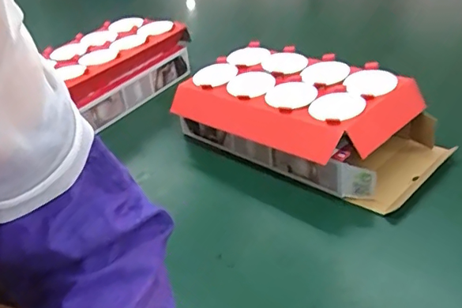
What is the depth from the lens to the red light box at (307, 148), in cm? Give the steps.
Opposite edges: (201, 68), (440, 166)
Real size parallel to the image plane ≈ 39.3 cm
Size in pixels = √((440 − 201)² + (166 − 68)²) = 258 px
Focal length ≈ 510 px
Depth = focal length × real size / size in pixels = 510 × 39.3 / 258 = 77.7 cm
